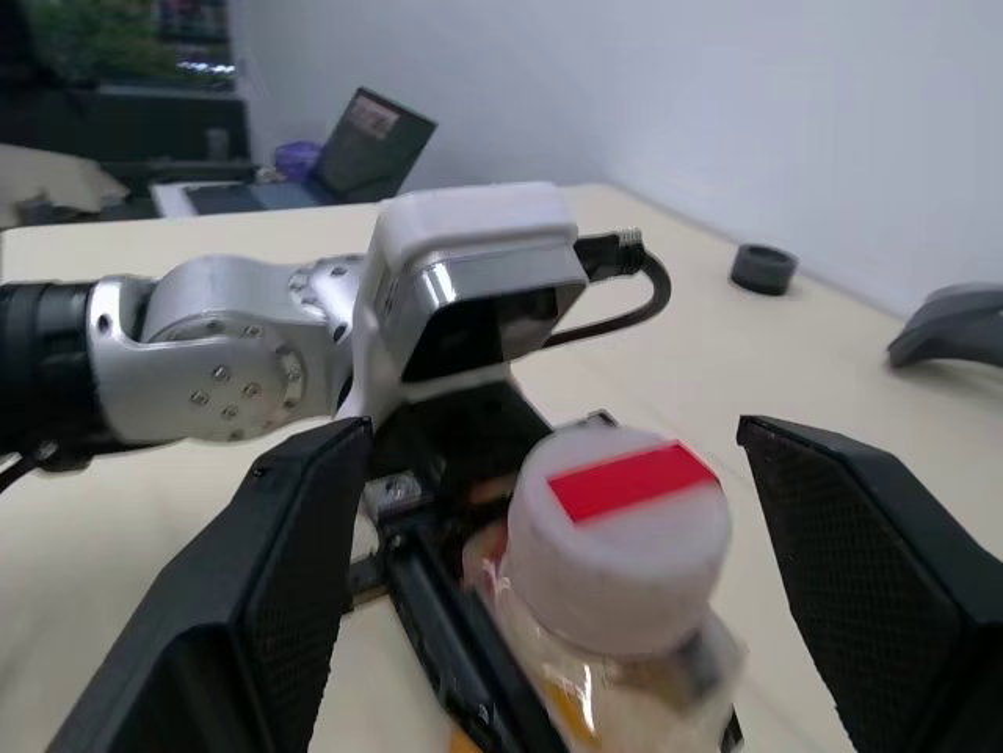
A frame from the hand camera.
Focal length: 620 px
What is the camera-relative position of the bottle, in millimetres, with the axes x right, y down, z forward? (16, 31, 98)
